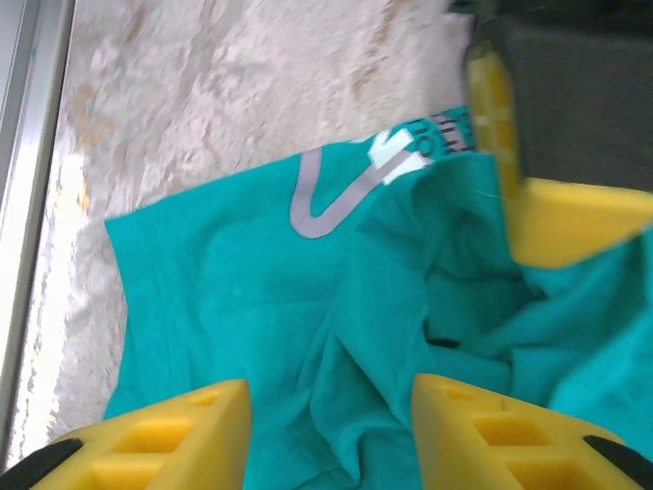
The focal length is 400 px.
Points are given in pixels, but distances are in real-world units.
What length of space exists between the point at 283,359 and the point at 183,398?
0.118 m

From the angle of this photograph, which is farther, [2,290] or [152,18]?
[152,18]

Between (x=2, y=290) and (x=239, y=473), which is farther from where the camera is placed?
(x=2, y=290)

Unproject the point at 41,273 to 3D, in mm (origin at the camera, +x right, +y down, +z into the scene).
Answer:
(-132, 13, 181)

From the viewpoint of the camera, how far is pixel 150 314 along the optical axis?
0.181 meters

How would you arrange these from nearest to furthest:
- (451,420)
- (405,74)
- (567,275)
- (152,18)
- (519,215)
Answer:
(451,420), (519,215), (567,275), (152,18), (405,74)

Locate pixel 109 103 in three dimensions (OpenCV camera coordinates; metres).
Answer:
(-0.117, -0.076, 0.211)

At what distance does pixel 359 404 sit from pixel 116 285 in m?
0.126

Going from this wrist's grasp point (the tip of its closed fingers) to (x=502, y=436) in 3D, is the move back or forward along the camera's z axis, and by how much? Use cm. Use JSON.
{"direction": "back", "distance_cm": 2.0}

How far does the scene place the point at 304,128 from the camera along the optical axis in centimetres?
24.2

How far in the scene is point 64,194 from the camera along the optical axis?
19.3cm

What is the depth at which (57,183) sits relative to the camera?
0.634ft

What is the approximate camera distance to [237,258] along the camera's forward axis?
0.202m

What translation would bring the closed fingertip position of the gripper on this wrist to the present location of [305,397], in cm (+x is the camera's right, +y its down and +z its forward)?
(-1.1, 3.3, 8.5)

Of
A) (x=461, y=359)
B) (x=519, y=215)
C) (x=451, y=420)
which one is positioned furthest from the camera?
(x=461, y=359)

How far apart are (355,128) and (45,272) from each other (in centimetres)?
18.6

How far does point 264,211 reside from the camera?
0.212 meters

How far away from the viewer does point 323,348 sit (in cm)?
18.9

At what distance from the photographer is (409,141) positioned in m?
0.247

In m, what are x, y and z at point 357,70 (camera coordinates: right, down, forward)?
(0.020, -0.117, 0.266)

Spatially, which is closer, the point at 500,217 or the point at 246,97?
the point at 500,217

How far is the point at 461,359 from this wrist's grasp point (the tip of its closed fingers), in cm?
8.0

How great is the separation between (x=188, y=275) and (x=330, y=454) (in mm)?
104

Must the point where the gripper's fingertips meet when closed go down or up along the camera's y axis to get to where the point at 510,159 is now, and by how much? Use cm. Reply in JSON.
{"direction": "up", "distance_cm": 5.8}

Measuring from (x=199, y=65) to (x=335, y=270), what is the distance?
144mm

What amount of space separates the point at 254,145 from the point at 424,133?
107 millimetres

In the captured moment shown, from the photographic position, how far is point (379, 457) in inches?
6.66
